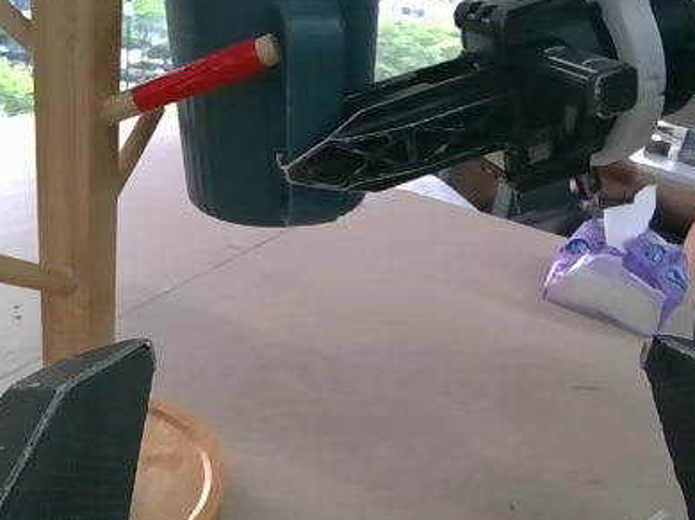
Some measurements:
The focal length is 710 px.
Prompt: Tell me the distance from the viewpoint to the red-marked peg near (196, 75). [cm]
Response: The depth is 22.7 cm.

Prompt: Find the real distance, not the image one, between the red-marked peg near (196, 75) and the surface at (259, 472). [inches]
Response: I'd say 7.5 in.

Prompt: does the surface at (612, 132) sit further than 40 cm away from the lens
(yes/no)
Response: no

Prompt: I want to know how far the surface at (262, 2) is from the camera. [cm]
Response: The surface at (262, 2) sits about 23.0 cm away.

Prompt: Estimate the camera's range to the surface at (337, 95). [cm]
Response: 22.6 cm.

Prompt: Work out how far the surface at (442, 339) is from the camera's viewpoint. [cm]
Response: Looks like 49.0 cm.

